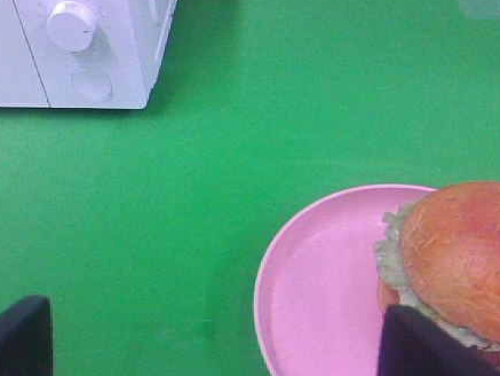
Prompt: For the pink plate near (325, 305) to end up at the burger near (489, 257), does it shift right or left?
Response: right

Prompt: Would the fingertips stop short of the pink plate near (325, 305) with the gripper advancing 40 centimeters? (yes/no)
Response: no

